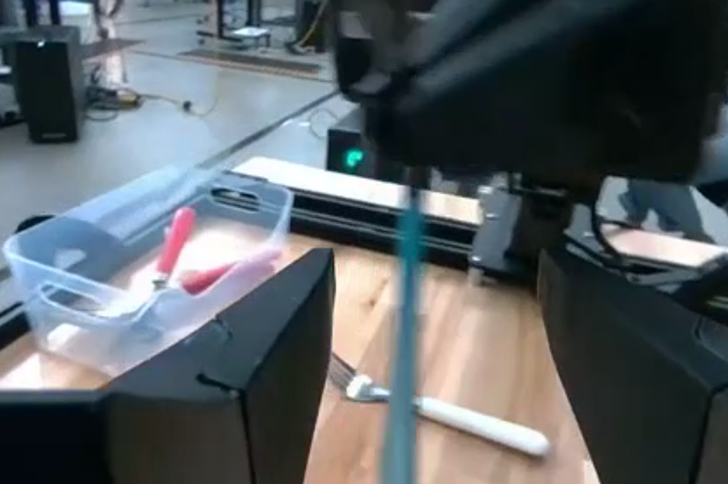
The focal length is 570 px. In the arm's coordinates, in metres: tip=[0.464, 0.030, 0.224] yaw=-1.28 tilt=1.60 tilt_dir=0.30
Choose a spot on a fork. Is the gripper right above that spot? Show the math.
Fork: pixel (522, 439)
Spot straight below the gripper: (444, 274)
Error right in the picture ≈ 0.092 m
Error up in the picture ≈ 0.194 m (measured in the arm's xy plane; from this camera angle, the point appears below the landing spot)
Picture right, in the arm's axes = (cos(yaw), sin(yaw)) = (cos(-1.28), sin(-1.28)) = (0.287, -0.958)
Picture up, in the arm's axes = (-sin(yaw), cos(yaw)) = (0.958, 0.287)
Move = error right × picture right + error up × picture up = 0.092 × (0.287, -0.958) + 0.194 × (0.958, 0.287) = (0.212, -0.032) m
Goal = tip + move = (0.464, 0.030) + (0.212, -0.032) = (0.676, -0.002) m
Distance to move = √(0.212² + (-0.032)²) = 0.214 m
Lined up (within 0.02 m)? 0.214 ≥ 0.02, so no
